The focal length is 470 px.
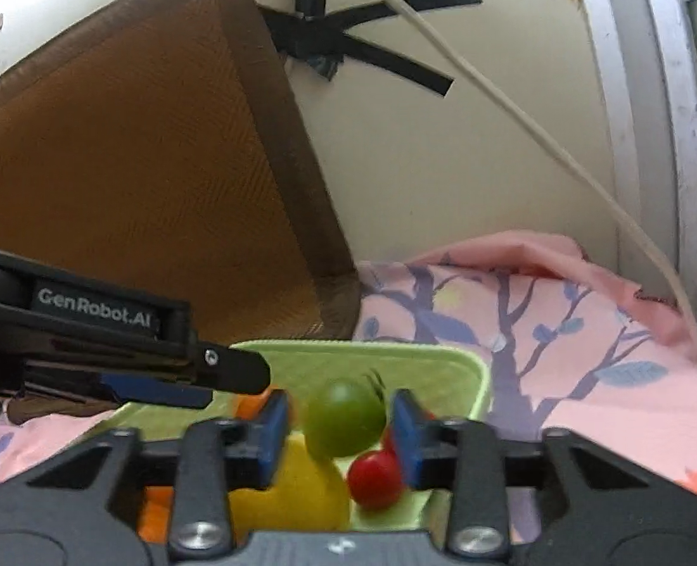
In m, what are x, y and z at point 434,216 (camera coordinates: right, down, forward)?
(0.075, -0.058, 0.404)

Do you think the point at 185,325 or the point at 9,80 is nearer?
the point at 185,325

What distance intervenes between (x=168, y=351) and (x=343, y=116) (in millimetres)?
301

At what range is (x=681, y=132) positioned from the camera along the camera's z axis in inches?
12.63

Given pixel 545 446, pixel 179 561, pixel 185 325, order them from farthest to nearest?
pixel 185 325 → pixel 545 446 → pixel 179 561

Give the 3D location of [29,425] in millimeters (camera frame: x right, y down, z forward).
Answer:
(-274, 123, 324)

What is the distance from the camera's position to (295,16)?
0.340 meters

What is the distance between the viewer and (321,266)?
1.293 feet

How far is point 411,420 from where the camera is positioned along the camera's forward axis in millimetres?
108

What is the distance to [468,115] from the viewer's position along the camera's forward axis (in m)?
0.379

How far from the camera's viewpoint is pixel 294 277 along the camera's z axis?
0.395 metres

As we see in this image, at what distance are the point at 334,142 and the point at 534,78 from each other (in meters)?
0.190

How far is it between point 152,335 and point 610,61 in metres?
0.421

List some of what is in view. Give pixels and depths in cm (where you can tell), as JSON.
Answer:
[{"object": "pink flowered cloth", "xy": [603, 390], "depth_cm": 22.7}, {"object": "yellow fruit", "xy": [299, 485], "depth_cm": 14.7}, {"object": "red tomato", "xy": [375, 478]}, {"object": "basket", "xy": [413, 355], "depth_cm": 22.1}, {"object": "blurred green tomato", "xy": [346, 418]}]

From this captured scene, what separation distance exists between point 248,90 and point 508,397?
11.55 inches

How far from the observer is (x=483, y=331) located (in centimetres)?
34.0

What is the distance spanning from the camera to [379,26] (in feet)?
1.160

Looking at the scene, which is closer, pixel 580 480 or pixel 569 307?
pixel 580 480
